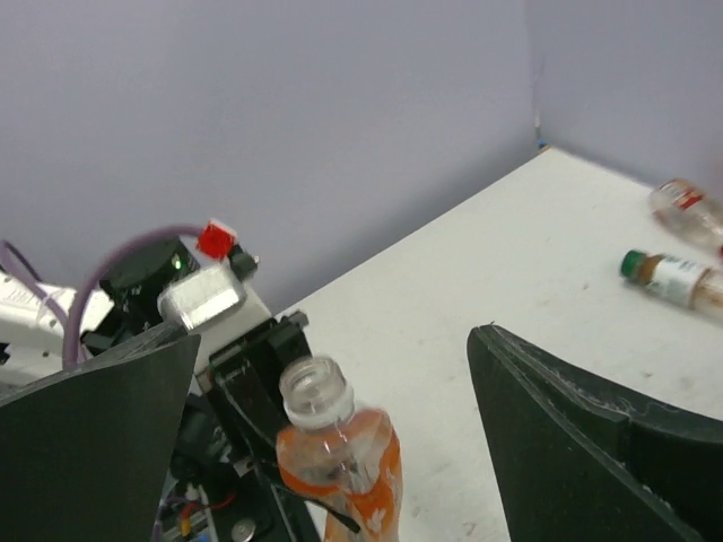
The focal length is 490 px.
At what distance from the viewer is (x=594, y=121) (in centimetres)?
84.2

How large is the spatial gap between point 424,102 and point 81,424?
834 millimetres

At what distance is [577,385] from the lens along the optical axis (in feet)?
0.310

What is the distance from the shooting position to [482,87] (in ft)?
2.884

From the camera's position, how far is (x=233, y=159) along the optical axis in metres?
0.733

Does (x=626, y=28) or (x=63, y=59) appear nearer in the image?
(x=63, y=59)

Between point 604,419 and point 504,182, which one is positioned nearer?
point 604,419

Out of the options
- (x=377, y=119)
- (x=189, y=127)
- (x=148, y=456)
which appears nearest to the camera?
(x=148, y=456)

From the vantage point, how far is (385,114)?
816 mm

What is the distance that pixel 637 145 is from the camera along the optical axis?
2.598 ft

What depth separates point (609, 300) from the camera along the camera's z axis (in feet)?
2.209

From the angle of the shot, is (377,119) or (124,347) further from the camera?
(377,119)

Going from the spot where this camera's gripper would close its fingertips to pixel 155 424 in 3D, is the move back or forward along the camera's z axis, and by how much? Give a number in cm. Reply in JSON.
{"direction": "back", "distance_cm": 3.5}

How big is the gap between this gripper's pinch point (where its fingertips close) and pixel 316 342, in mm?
647

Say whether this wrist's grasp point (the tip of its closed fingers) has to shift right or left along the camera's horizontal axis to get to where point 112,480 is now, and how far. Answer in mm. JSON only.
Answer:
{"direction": "left", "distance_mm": 39}

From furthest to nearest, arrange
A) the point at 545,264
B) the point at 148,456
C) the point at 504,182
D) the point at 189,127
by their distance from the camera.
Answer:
the point at 504,182, the point at 545,264, the point at 189,127, the point at 148,456

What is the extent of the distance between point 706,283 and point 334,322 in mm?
504

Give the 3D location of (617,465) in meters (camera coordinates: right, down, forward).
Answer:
(0.037, 0.028, 0.073)

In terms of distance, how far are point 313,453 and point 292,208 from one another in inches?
25.48

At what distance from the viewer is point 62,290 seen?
1.503 feet

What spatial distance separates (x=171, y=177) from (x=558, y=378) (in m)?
0.701

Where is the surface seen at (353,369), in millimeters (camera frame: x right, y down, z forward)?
(-14, 145, 722)

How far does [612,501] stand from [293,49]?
728 millimetres

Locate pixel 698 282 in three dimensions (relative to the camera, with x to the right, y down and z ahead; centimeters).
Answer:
(39.9, 1.4, 59.5)

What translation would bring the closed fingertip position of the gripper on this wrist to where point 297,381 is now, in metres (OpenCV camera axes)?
(-0.018, 0.030, 0.065)

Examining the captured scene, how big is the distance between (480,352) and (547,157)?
900 millimetres

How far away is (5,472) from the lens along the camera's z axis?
0.204ft
